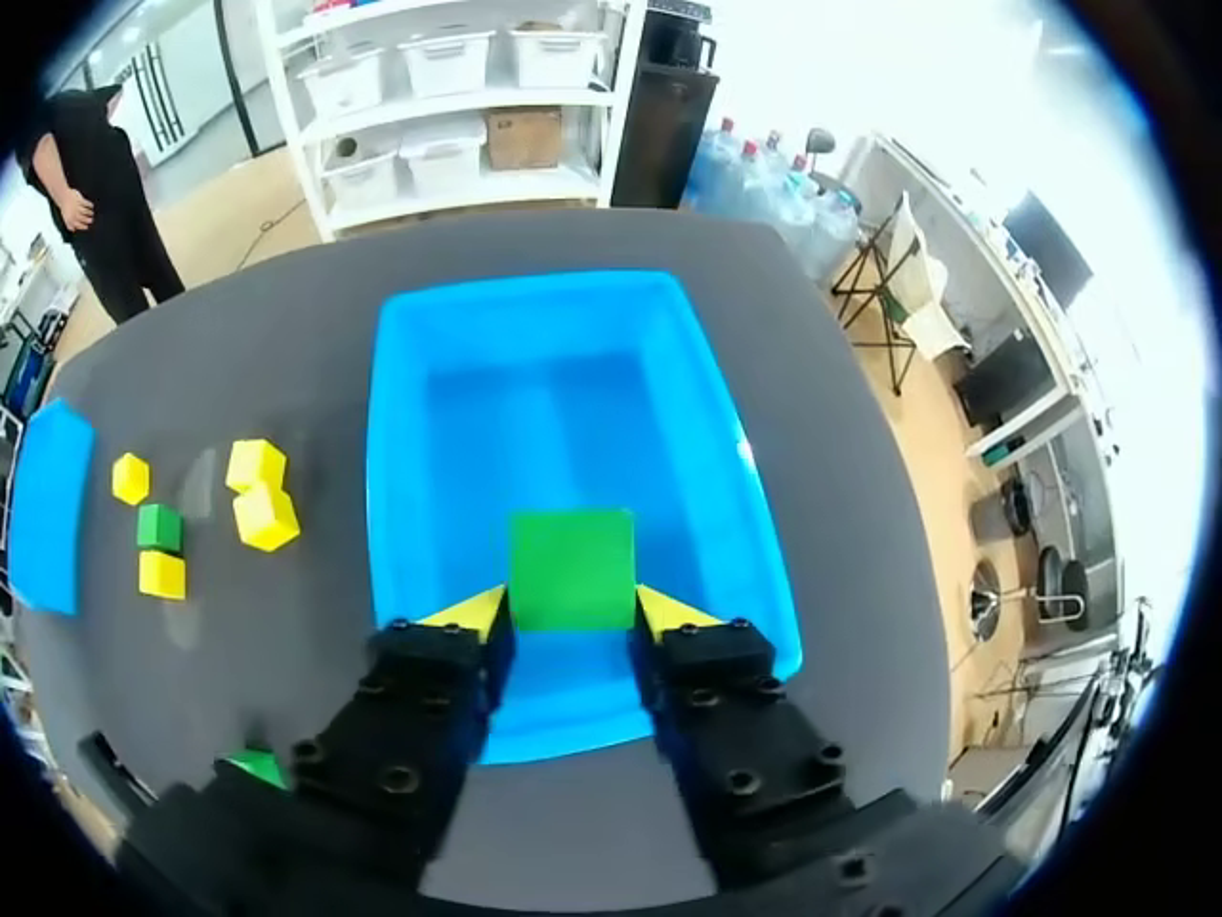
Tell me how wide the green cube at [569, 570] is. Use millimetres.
I'd put it at 36 mm.
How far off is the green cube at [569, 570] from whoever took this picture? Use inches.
I'd say 4.4 in.
